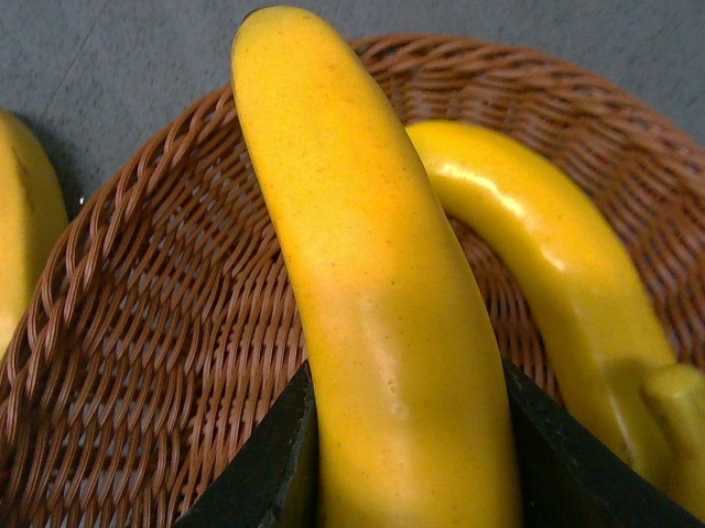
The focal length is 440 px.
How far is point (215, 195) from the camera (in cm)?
18.8
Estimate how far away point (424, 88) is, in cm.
19.1
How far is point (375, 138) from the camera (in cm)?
8.7
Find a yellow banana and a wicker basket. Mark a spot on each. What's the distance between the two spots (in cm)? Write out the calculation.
Yellow banana: pixel (416, 440), depth ≈ 7.0 cm
Wicker basket: pixel (158, 343), depth ≈ 17.1 cm
Offset across the image ≈ 8.6 cm
Depth offset = 17.1 - 7.0 = 10.1 cm
Total distance = √(offset across the image² + depth offset²) = √(8.6² + 10.1²) = 13.3 cm
